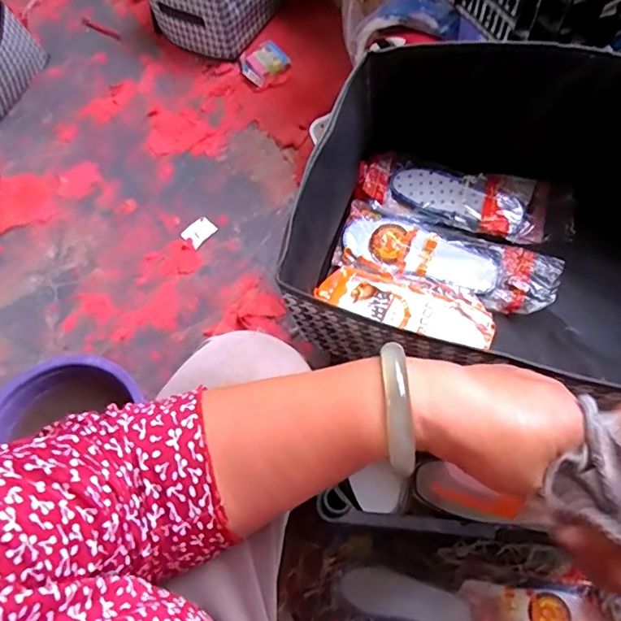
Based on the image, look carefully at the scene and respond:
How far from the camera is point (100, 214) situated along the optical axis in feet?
3.789

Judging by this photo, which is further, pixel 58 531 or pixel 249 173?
pixel 249 173

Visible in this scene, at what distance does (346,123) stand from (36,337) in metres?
0.824

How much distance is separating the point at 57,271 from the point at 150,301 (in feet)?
0.784

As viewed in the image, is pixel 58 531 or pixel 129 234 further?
pixel 129 234

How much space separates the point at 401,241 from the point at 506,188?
149 millimetres

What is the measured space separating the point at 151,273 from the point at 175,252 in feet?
0.220

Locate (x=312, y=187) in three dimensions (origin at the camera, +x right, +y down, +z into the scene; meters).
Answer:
(0.002, -0.118, 0.487)

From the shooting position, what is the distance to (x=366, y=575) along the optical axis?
2.369 ft

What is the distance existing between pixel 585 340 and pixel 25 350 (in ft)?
3.255

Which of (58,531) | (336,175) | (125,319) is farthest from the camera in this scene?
(125,319)

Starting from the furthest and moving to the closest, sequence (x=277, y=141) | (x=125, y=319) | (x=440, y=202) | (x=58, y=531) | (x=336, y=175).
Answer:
(x=277, y=141) → (x=125, y=319) → (x=440, y=202) → (x=336, y=175) → (x=58, y=531)

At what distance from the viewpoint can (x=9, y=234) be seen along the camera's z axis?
117.3 centimetres

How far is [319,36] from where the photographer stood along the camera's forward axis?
119.5cm

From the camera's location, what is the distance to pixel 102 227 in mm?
1137

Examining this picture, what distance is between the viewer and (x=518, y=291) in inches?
22.80

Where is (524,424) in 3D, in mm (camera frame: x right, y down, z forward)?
(111, 59, 264)

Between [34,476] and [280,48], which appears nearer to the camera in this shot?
[34,476]

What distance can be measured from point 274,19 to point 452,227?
100.5 centimetres

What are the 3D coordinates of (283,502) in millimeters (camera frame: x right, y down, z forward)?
(-16, 113, 300)

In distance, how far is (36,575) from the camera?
223 mm

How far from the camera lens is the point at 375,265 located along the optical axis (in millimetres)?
615

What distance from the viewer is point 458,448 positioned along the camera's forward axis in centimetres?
26.8
